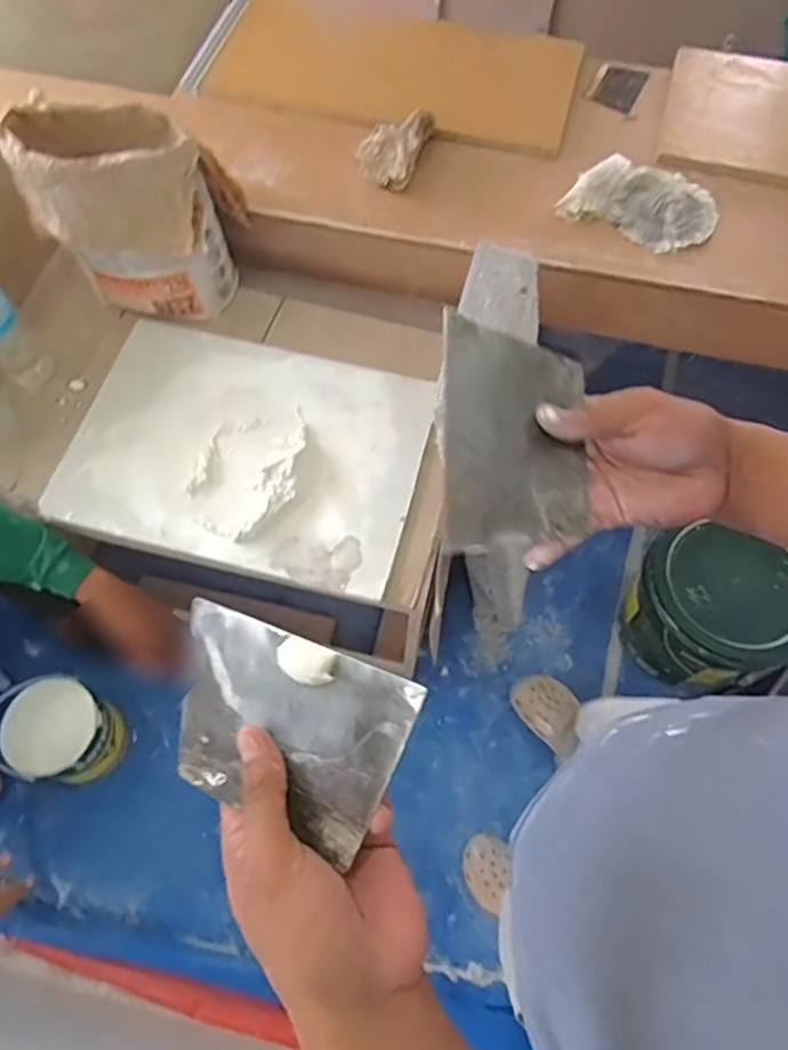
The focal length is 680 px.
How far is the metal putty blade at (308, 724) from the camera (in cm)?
33.3
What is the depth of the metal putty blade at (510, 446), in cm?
41.0
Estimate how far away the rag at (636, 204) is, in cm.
119.0
